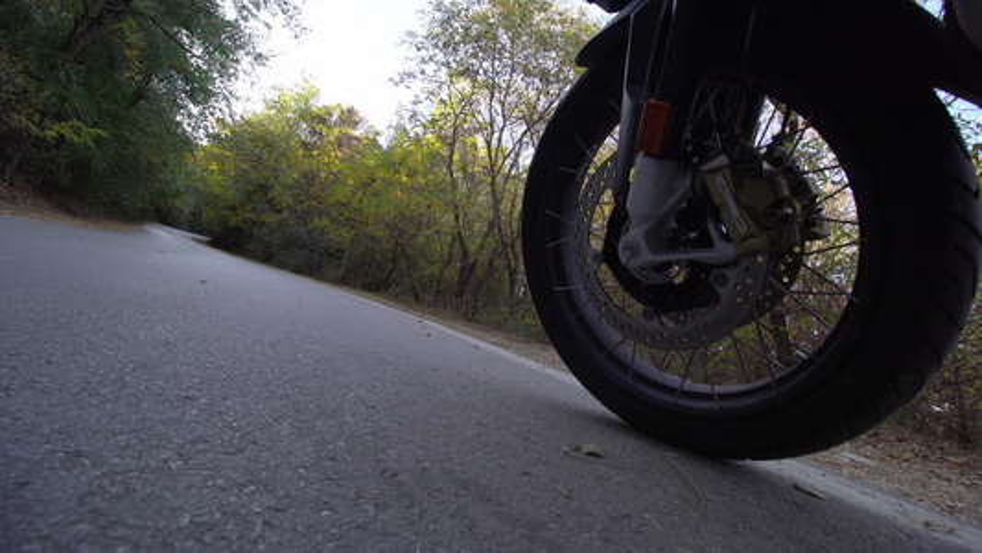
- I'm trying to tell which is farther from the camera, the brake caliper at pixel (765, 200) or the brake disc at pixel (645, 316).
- the brake disc
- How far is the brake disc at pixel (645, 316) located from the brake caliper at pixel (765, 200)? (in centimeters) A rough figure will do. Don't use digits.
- twenty-two centimetres
